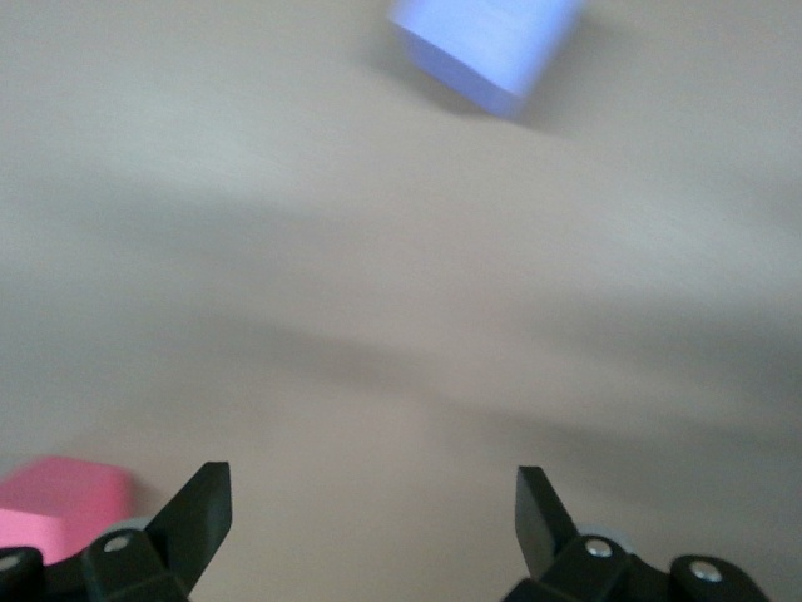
range to the light blue block at (489, 49) from gripper tips = 182 mm.
tool tip to the pink block at (59, 502) along axis = 126 mm.
gripper lateral delta to the pink block at (59, 502) = 202 mm left.
the pink block at (59, 502) above/below tool axis (wrist cam) = 69 mm down.
